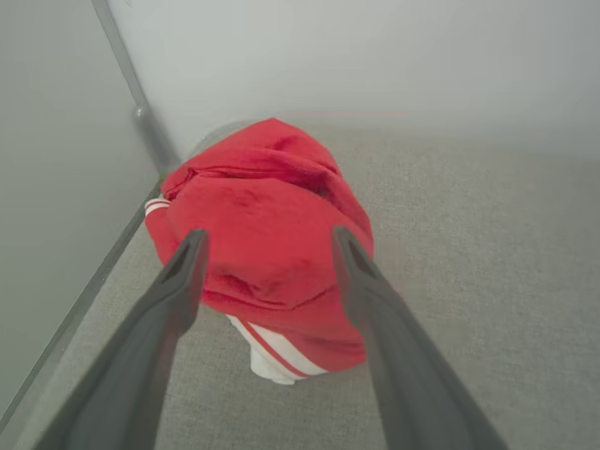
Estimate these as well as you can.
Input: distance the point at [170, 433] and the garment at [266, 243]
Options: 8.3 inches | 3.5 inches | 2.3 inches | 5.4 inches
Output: 5.4 inches
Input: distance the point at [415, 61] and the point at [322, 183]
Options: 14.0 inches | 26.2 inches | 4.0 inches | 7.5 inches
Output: 14.0 inches
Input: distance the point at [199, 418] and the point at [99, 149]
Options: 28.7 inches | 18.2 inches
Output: 18.2 inches
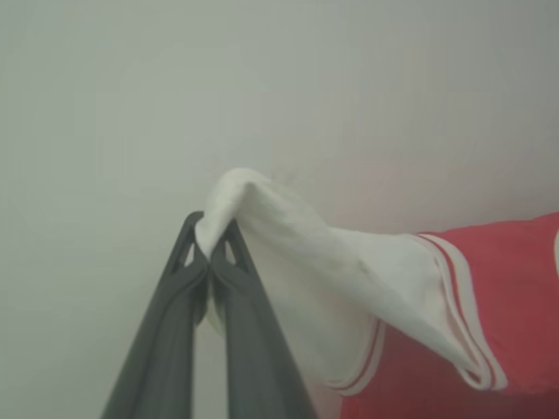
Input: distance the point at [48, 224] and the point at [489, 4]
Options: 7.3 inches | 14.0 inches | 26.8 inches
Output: 14.0 inches
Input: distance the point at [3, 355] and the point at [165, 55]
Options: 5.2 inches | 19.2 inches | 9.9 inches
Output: 9.9 inches
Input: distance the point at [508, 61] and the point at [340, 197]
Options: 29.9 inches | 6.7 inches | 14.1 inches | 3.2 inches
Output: 6.7 inches
